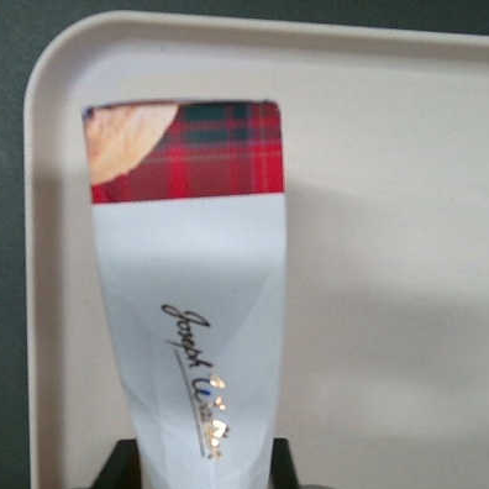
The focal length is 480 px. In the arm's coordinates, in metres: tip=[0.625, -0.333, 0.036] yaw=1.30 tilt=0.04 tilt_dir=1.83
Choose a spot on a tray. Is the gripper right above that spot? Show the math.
Tray: at (452, 247)
Going straight down, the gripper lands at: (197, 456)
Error right in the image ≈ 0.098 m
Error up in the image ≈ 0.069 m
Image right, in the arm's axes = (cos(yaw), sin(yaw)) = (cos(1.30), sin(1.30)) = (0.267, 0.964)
Image up, in the arm's axes = (-sin(yaw), cos(yaw)) = (-0.964, 0.267)
Move = error right * image right + error up * image up = 0.098 * (0.267, 0.964) + 0.069 * (-0.964, 0.267) = (-0.040, 0.113) m
Goal = tip + move = (0.625, -0.333) + (-0.040, 0.113) = (0.585, -0.220) m
Length of the move = sqrt((-0.040)^2 + 0.113^2) = 0.120 m
Lined up (within 0.02 m)? 0.120 >= 0.02, so no
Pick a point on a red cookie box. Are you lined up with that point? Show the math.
Red cookie box: at (194, 310)
Going straight down, the gripper lands at: (197, 456)
Error right in the image ≈ 0.003 m
Error up in the image ≈ 0.061 m
Image right, in the arm's axes = (cos(yaw), sin(yaw)) = (cos(1.30), sin(1.30)) = (0.267, 0.964)
Image up, in the arm's axes = (-sin(yaw), cos(yaw)) = (-0.964, 0.267)
Move = error right * image right + error up * image up = 0.003 * (0.267, 0.964) + 0.061 * (-0.964, 0.267) = (-0.058, 0.019) m
Goal = tip + move = (0.625, -0.333) + (-0.058, 0.019) = (0.567, -0.314) m
Length of the move = sqrt((-0.058)^2 + 0.019^2) = 0.061 m
Lined up (within 0.02 m)? 0.061 >= 0.02, so no
